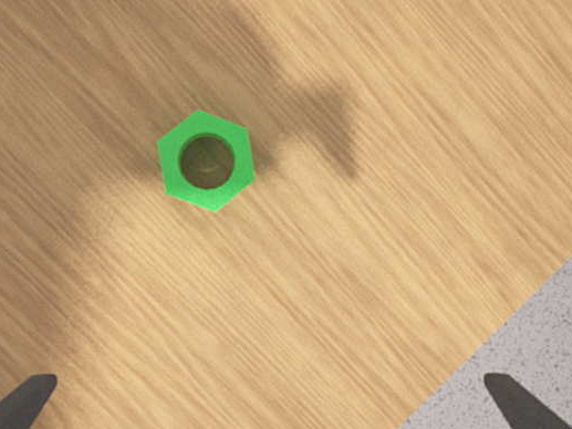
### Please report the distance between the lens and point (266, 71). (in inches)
10.1 in

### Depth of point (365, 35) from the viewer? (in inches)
10.3 in

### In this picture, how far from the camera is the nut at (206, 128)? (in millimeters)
234 mm

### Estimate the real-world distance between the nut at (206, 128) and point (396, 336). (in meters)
0.137 m

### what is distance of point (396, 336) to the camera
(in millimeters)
272 mm

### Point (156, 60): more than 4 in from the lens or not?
yes

